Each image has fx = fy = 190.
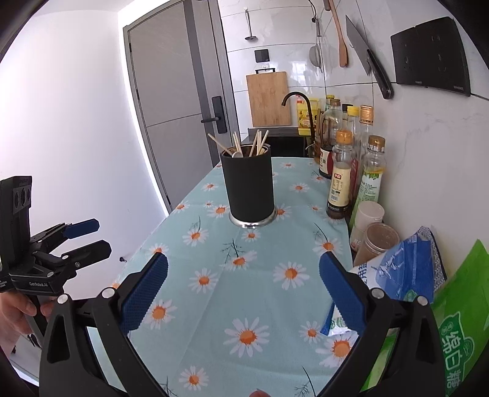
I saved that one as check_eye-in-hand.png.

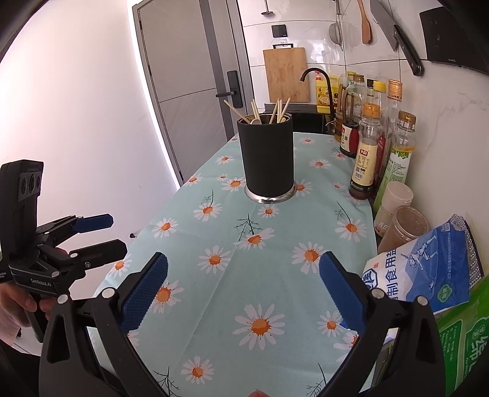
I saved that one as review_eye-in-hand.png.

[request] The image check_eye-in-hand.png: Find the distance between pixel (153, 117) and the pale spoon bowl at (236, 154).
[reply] 140.7 centimetres
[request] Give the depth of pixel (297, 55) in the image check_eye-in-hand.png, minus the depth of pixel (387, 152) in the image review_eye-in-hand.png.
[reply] 58.2 centimetres
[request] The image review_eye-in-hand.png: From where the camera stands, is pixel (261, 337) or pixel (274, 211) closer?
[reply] Pixel (261, 337)
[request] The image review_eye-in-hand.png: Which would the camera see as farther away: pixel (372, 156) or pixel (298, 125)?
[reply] Pixel (298, 125)
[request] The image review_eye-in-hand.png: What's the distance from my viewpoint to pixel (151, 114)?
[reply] 144.7 centimetres
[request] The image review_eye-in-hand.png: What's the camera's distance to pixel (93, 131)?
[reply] 97.9 centimetres
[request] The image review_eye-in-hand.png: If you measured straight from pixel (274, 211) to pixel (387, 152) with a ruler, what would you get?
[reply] 26.1 centimetres
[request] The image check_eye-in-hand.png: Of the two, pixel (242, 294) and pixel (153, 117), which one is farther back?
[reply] Pixel (153, 117)
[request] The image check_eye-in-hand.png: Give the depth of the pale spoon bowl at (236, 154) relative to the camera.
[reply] 37.1 centimetres
